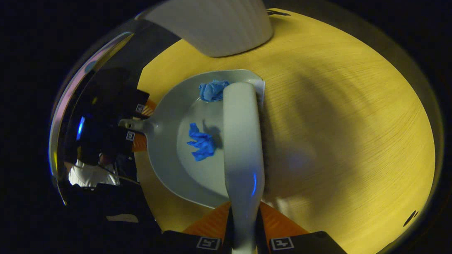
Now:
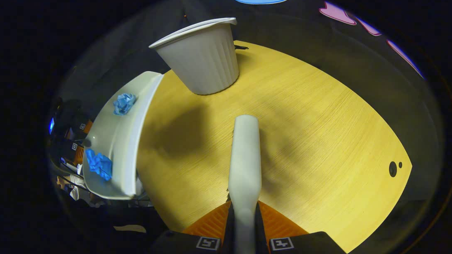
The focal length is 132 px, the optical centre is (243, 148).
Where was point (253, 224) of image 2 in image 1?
on the gripper
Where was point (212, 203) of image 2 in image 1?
hidden
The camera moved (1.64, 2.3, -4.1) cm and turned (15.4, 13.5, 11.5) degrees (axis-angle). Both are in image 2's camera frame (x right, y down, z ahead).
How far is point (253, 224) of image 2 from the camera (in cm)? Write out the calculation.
Match in image 1: it moves with the camera, so can't triangulate
Depth ≈ 9.7 cm
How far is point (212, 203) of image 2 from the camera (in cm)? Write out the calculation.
Match in image 1: hidden, so can't triangulate
Depth ≈ 19.0 cm
